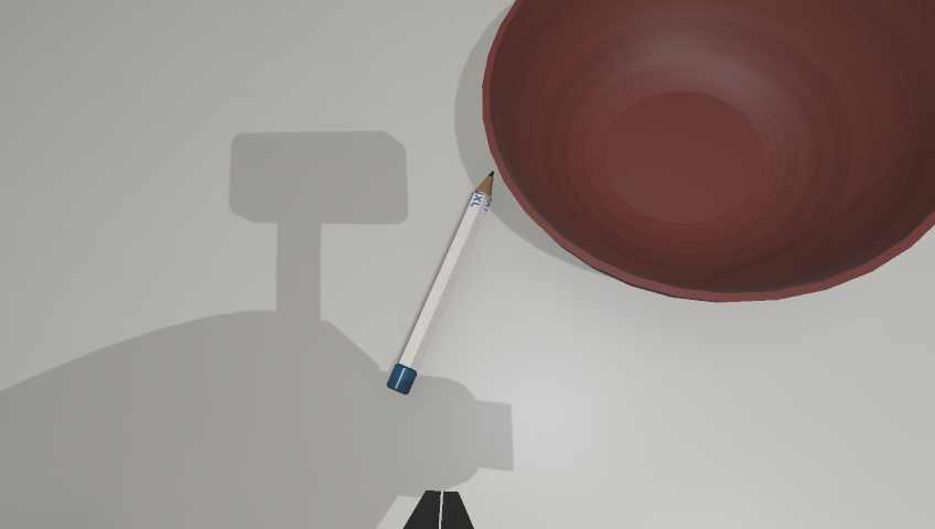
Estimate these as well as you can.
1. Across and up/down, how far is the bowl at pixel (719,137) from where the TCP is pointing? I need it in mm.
128 millimetres to the right, 123 millimetres up.
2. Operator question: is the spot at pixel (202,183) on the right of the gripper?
No.
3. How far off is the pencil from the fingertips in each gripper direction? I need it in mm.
3 millimetres to the left, 52 millimetres up, 92 millimetres forward.
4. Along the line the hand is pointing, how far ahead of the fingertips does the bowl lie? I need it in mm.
103 millimetres.
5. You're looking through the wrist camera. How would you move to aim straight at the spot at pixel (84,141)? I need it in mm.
222 millimetres to the left, 133 millimetres up.
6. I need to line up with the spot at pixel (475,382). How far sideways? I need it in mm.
12 millimetres to the right.
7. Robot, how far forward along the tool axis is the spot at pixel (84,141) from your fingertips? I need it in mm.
180 millimetres.
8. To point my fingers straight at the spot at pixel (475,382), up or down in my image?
Up.
